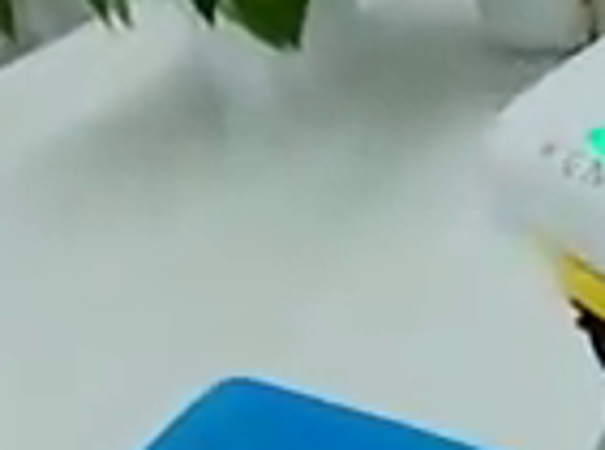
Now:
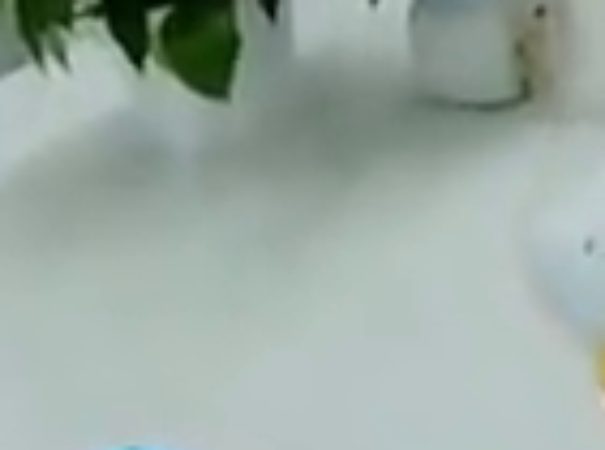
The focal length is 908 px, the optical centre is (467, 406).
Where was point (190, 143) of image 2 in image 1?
[258, 93]
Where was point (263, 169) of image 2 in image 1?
[333, 117]
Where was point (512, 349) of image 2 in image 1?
hidden
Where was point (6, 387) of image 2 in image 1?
[89, 332]
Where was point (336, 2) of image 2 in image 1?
out of view
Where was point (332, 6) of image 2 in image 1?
out of view
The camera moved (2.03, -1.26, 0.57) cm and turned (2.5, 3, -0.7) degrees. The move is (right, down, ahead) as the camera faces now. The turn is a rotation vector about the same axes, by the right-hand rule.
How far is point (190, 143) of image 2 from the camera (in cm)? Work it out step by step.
In image 1: (258, 93)
Lens distortion: too large to triangulate
Estimated depth ≈ 68.5 cm
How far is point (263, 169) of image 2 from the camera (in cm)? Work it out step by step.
In image 1: (333, 117)
Lens distortion: too large to triangulate
Estimated depth ≈ 62.6 cm
